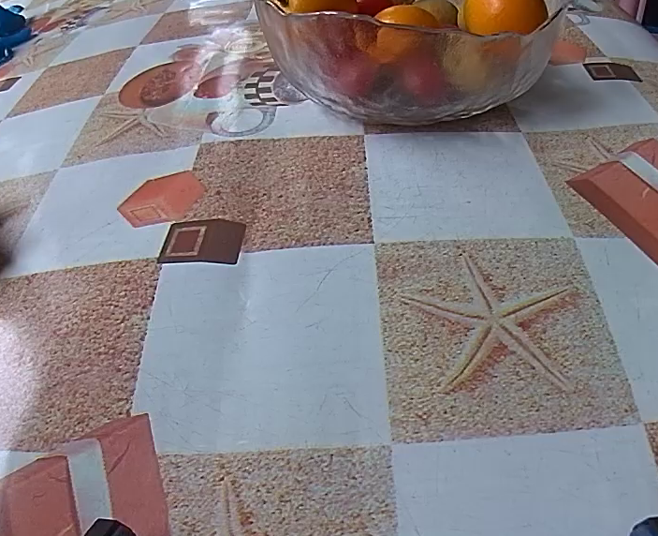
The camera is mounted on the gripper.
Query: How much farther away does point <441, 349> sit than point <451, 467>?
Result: 2.3 centimeters
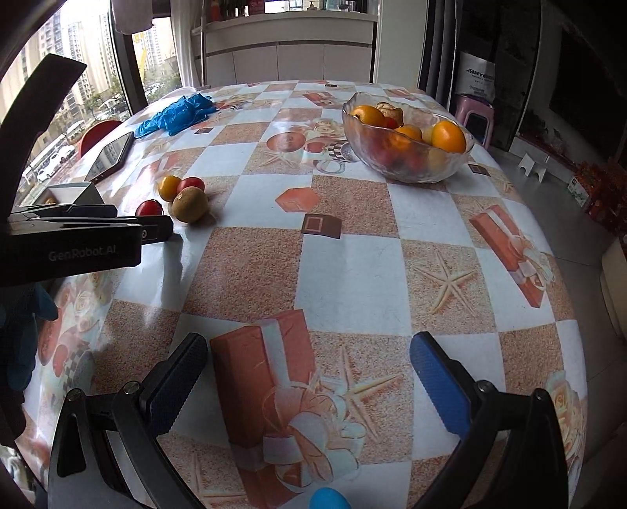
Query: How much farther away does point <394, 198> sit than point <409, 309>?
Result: 5.4 centimeters
